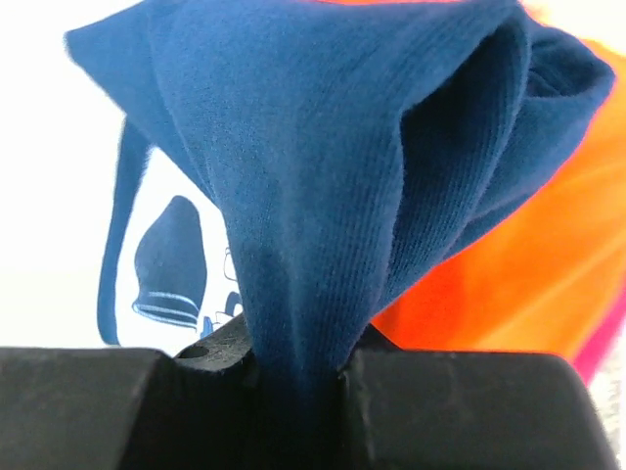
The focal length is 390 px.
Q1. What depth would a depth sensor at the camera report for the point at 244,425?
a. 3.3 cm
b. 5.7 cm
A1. b.

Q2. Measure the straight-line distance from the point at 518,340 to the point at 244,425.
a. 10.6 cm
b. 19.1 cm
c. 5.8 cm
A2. b.

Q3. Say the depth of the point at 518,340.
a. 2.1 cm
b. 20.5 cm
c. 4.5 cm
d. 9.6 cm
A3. b.

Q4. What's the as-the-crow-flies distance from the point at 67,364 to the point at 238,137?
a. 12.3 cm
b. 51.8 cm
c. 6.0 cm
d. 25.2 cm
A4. c.

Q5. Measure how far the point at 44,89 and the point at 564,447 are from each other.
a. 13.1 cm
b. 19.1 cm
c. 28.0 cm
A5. c.

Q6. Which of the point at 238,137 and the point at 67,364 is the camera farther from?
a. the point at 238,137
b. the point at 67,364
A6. a.

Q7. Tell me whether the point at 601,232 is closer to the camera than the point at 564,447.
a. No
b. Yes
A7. a.

